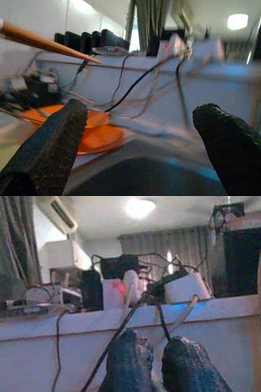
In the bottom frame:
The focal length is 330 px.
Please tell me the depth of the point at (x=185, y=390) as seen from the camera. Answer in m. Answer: The camera is 0.071 m from the point at (x=185, y=390).
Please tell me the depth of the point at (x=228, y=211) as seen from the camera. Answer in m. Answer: The camera is 0.801 m from the point at (x=228, y=211).
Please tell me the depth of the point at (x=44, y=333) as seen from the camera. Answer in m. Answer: The camera is 0.573 m from the point at (x=44, y=333).
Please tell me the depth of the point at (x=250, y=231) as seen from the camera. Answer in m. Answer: The camera is 0.656 m from the point at (x=250, y=231).
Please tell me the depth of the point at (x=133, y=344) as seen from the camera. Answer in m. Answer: The camera is 0.084 m from the point at (x=133, y=344).
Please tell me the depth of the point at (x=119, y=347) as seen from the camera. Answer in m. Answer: The camera is 0.084 m from the point at (x=119, y=347).
